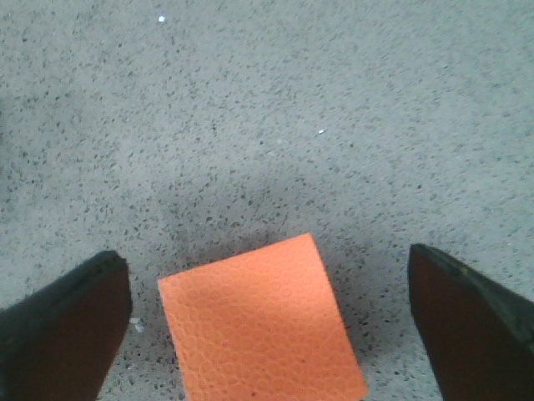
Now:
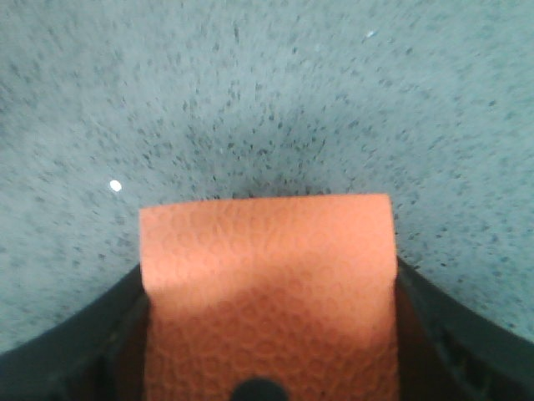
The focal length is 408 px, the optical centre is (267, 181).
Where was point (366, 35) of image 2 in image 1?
[318, 132]
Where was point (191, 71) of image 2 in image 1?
[176, 158]
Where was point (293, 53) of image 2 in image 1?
[260, 145]
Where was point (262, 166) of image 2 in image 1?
[235, 237]
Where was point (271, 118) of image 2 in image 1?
[243, 196]
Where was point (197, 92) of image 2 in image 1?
[181, 175]
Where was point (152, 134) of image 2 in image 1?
[141, 211]
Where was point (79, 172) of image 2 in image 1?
[77, 243]
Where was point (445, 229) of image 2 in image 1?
[385, 289]
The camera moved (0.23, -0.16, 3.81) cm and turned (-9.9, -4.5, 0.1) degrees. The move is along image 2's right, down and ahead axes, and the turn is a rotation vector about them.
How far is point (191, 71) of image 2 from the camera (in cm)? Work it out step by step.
In image 1: (176, 158)
Lens distortion: small
With the camera's turn undone = (176, 158) rotated by (9.9, 4.5, -0.1) degrees = (207, 87)
Parallax in x = 207 - 191 = 16 px
Pixels from centre = 207 - 267 = -60 px
Depth = (focal length · move right - pixels from centre · move ahead) / parallax = (408 · 0.23 - (-60) · 3.81) / 16 = (93.84 - (-228.6)) / 16 = 322.44 / 16 = 20.2 cm
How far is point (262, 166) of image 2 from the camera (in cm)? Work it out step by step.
In image 1: (235, 237)
Lens distortion: small
With the camera's turn undone = (235, 237) rotated by (9.9, 4.5, -0.1) degrees = (267, 166)
Parallax in x = 267 - 262 = 5 px, too small to triangulate
Estimated depth ≈ 18.2 cm
